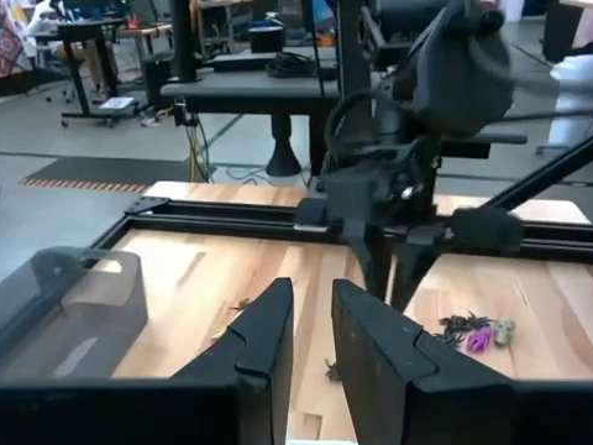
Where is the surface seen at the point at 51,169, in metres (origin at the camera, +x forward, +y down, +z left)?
(3.195, -0.434, 2.030)

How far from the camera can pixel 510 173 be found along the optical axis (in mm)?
2729

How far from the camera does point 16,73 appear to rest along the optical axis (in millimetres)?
5084

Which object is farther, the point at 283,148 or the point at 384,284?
the point at 283,148

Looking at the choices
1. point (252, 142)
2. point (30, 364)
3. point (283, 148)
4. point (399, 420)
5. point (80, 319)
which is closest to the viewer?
point (399, 420)

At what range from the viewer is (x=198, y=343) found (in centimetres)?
44.0

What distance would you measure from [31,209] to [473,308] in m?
2.942

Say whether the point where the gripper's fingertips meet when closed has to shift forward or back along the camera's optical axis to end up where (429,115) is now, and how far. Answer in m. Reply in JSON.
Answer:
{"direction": "forward", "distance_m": 0.161}

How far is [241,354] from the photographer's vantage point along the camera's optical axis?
0.064 meters

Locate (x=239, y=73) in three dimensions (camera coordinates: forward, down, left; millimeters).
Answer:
(1012, -378, 147)

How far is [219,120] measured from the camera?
3929 mm

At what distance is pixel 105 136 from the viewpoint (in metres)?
3.847

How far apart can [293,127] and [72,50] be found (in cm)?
250.7

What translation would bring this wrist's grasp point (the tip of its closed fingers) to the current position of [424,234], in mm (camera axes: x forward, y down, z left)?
(208, -11, -95)

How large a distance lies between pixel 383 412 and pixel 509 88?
25.6cm

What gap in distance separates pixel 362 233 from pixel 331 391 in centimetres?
16.1

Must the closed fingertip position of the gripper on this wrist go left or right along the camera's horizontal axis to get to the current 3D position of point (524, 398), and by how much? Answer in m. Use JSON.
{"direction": "right", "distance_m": 0.016}

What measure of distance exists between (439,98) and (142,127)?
421.7 centimetres

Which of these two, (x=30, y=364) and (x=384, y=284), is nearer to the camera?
(x=384, y=284)

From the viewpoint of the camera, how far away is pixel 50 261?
0.484 m

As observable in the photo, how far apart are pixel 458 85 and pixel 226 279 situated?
376mm

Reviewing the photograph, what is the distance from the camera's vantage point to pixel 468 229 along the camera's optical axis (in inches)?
11.56

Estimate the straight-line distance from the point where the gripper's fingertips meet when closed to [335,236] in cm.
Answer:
49.3

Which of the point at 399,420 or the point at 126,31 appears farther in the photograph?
the point at 126,31

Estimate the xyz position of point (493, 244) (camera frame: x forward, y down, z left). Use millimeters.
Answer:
(283, 15, -136)

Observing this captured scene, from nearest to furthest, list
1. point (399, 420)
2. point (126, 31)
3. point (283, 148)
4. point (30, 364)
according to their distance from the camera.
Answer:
point (399, 420), point (30, 364), point (283, 148), point (126, 31)

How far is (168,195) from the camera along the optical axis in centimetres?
74.9
